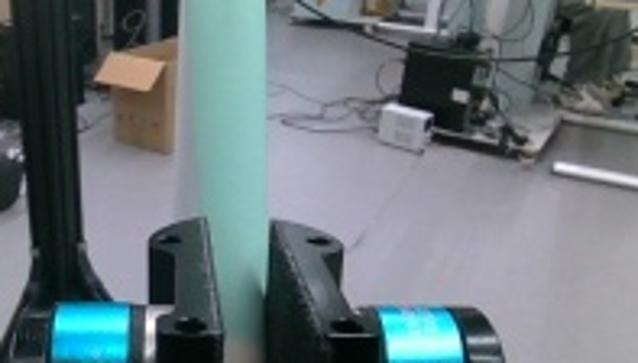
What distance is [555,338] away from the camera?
6.378 ft

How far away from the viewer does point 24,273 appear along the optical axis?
1862 mm

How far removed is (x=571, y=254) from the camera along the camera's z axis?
2420 millimetres

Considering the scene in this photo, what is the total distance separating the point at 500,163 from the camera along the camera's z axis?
312.6 cm

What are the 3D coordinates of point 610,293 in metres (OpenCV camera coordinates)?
(0.821, 0.330, 2.213)

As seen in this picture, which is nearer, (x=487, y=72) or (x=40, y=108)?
(x=40, y=108)

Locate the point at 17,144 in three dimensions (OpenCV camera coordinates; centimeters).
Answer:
(-106.0, -14.1, 236.2)

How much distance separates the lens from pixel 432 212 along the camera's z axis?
8.526ft

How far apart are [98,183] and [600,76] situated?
2.690 metres

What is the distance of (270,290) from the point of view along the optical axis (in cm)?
9.9

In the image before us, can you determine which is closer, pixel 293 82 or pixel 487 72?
pixel 487 72

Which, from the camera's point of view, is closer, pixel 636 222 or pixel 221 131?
pixel 221 131

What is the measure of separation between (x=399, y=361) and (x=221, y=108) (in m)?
0.049

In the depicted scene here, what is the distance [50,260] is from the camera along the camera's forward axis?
129.8cm

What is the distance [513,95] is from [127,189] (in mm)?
1794

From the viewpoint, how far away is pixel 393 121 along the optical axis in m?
3.157

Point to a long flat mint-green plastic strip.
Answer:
(225, 69)

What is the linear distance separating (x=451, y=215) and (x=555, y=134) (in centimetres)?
120.7
